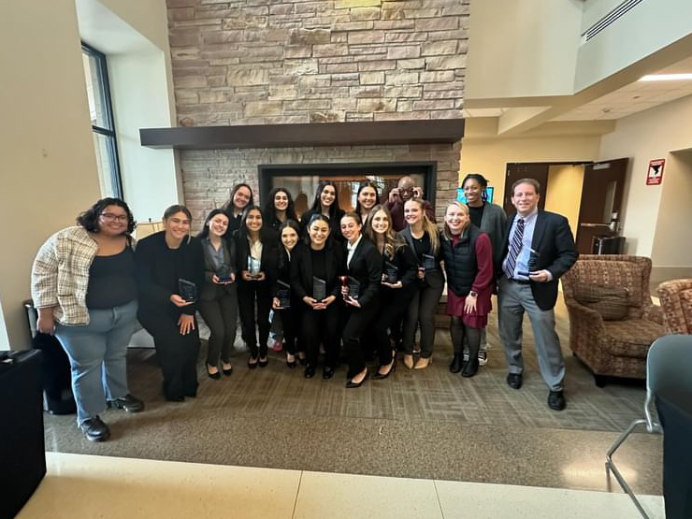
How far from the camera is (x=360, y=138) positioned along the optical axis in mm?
3451

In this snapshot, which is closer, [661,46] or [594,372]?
[594,372]

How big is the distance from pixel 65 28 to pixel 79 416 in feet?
9.34

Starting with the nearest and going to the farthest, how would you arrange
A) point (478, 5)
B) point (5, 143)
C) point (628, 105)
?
1. point (5, 143)
2. point (478, 5)
3. point (628, 105)

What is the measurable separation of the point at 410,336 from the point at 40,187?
9.86ft

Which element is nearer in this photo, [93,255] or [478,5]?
[93,255]

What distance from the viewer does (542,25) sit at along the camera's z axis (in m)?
4.19

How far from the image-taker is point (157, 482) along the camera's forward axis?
1.65 m

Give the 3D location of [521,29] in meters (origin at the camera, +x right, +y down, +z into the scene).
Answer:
(2.25, -2.96, 4.19)

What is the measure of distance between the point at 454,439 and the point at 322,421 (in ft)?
2.72

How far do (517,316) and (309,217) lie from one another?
1792 millimetres

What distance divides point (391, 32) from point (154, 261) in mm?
3401

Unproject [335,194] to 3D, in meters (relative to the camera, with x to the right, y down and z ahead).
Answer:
(-0.10, -0.57, 2.84)

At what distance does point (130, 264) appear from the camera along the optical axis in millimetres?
2012

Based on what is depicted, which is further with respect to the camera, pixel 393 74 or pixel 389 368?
pixel 393 74

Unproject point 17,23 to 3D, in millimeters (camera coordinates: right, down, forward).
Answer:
(-2171, -1554, 2030)

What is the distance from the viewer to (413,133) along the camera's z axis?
341 cm

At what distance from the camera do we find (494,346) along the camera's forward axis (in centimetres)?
328

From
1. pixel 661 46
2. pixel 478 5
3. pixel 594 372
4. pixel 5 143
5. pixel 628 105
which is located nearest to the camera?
pixel 5 143

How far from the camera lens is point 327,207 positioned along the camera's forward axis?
9.36 feet

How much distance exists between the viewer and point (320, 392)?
2438mm

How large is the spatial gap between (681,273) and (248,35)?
7.88 metres

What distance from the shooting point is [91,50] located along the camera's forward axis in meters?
3.43
